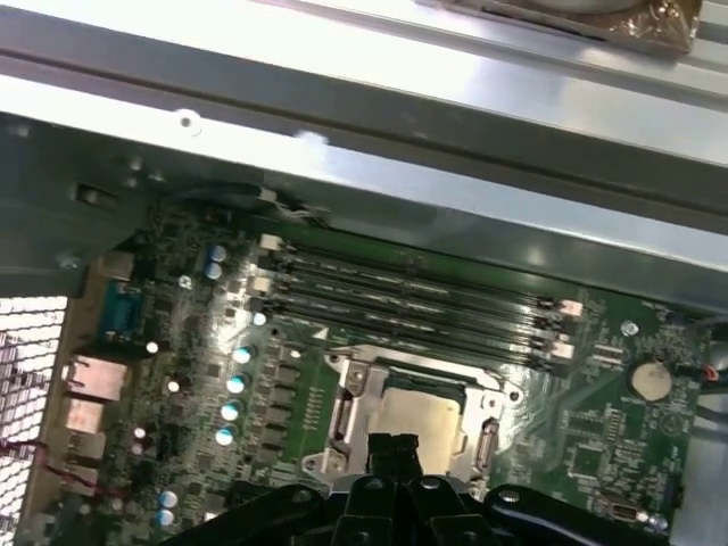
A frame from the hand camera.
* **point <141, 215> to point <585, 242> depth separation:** 9.8 centimetres
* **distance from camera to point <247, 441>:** 22.8 centimetres
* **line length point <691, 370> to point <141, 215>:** 26.9 centimetres
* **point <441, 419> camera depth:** 22.2 centimetres
